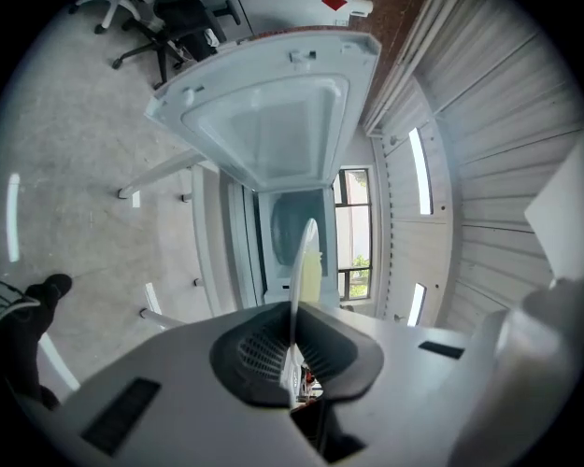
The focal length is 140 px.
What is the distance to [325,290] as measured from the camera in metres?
0.388

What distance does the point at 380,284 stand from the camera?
111.88 inches

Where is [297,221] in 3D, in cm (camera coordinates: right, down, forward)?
(1.7, -3.5, 41.2)

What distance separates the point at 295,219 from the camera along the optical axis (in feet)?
1.349

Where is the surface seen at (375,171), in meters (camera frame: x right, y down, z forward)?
(1.845, -1.382, 2.716)

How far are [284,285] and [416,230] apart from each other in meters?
2.549

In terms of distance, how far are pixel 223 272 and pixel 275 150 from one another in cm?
47.8

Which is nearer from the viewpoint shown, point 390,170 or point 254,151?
point 254,151

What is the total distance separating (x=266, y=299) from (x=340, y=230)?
2.988 meters

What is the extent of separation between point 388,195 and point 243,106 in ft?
11.011

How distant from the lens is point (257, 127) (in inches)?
5.84

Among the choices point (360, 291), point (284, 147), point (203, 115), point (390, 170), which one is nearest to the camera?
point (203, 115)

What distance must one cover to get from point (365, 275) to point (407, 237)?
1393 millimetres

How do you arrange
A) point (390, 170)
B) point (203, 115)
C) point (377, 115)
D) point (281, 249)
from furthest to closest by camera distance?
1. point (390, 170)
2. point (377, 115)
3. point (281, 249)
4. point (203, 115)

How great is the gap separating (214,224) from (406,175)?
2.887 meters

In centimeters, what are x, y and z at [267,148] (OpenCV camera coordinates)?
(-3.8, -13.3, 20.0)

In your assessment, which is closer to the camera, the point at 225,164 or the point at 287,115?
the point at 287,115

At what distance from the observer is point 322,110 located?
0.415ft

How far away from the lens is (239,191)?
13.04 inches

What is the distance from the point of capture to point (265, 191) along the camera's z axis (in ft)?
1.275

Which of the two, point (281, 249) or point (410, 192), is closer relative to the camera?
point (281, 249)

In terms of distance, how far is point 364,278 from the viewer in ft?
10.258

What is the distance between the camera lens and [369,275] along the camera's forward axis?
310.4cm
